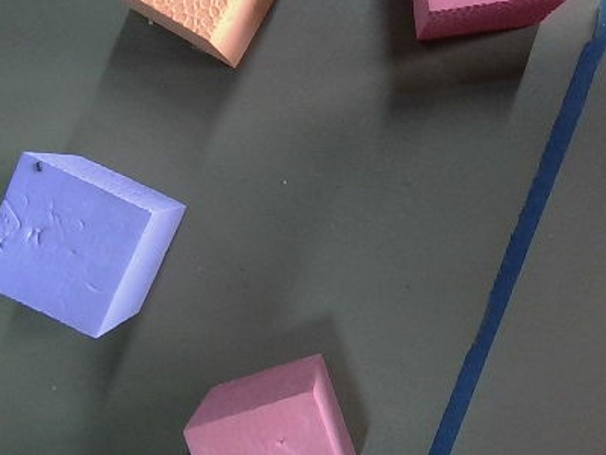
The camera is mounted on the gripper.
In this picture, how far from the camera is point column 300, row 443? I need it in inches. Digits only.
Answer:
11.7
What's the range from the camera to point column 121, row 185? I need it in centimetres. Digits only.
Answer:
32.4
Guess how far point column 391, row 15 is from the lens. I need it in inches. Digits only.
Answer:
13.4
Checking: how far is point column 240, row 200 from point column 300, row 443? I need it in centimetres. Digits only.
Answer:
12.1
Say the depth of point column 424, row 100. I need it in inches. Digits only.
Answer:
13.4
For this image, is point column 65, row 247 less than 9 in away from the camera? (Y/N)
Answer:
N.
